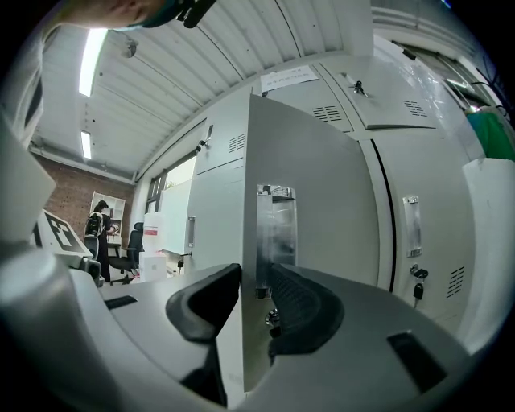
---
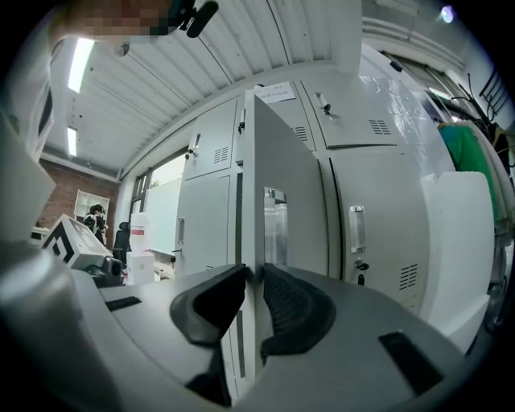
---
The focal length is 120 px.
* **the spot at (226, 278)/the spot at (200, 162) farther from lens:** spot at (200, 162)
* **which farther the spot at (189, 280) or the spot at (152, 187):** spot at (152, 187)
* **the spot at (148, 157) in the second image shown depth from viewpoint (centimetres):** 198.6
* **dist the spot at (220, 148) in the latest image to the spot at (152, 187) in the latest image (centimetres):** 277.3
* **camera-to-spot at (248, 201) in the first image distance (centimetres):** 11.6
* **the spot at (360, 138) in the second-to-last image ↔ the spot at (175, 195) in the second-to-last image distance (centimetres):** 254.9
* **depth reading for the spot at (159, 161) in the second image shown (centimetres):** 219.8
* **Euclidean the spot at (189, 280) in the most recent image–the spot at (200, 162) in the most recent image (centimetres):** 53.4
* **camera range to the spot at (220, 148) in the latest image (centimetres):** 47.1
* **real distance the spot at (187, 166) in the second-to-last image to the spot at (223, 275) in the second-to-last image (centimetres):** 249.0
